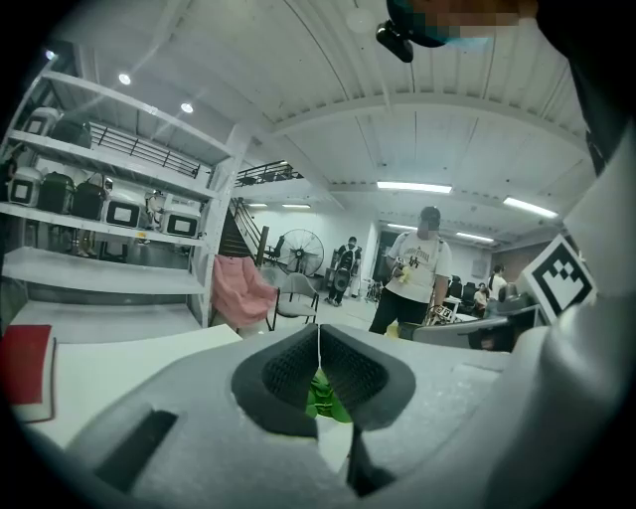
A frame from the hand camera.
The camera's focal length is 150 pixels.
range to the surface at (348, 204) = 15 feet
measured depth of the surface at (283, 303) = 6 feet
point-to-point distance the surface at (253, 180)–the surface at (397, 126) = 19 feet
farther target (the surface at (420, 139), the surface at (253, 180)) = the surface at (253, 180)
estimated 3D distance, the surface at (420, 139) to the surface at (396, 300) = 7 feet
